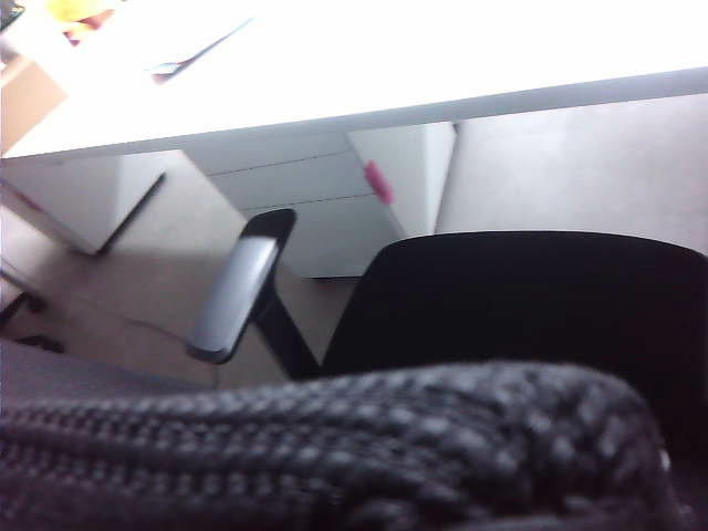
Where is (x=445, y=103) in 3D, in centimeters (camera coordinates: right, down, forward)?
(8.0, -15.2, 47.7)

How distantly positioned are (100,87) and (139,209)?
1319mm

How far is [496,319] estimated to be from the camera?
26.27 inches

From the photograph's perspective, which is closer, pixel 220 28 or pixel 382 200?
pixel 220 28

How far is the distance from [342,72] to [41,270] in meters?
2.17

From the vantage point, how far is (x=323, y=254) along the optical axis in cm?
142.5

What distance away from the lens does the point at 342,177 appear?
1.12 meters

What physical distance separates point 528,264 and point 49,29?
113.7 cm

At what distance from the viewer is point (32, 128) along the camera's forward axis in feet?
3.28

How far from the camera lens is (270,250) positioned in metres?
0.69

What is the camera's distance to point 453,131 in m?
1.73

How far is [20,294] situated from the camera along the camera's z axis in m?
2.09

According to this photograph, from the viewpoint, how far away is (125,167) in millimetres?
2116

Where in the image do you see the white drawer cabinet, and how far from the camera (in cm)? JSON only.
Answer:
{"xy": [333, 204], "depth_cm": 121.3}

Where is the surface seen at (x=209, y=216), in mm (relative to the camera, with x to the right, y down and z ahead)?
(-581, -184, 1940)

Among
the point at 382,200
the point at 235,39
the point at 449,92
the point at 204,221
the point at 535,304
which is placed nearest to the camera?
the point at 449,92

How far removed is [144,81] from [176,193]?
52.76 inches

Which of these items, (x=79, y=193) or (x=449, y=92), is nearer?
(x=449, y=92)
